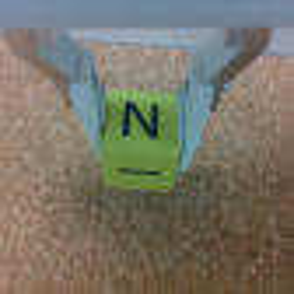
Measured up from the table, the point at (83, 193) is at 0.000 m.
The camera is 0.193 m above the table.
